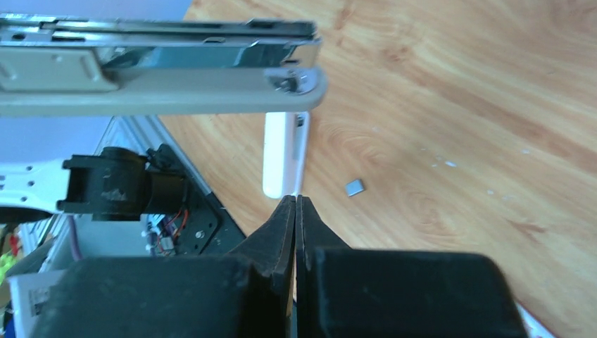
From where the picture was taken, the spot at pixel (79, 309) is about 3 centimeters away.
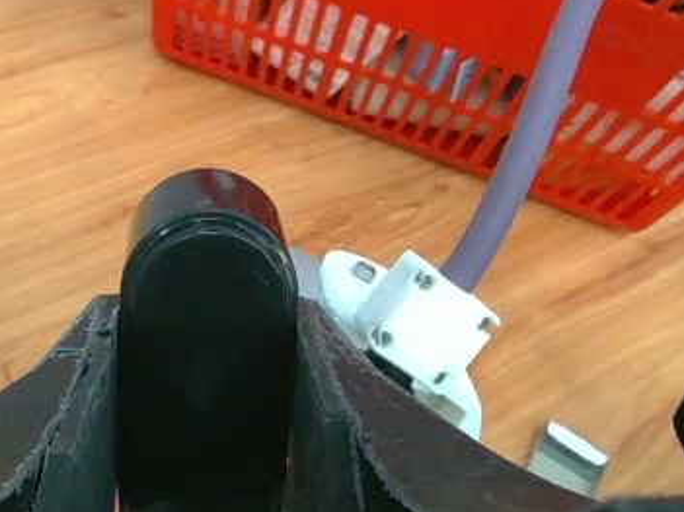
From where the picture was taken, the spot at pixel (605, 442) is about 54 centimeters away.
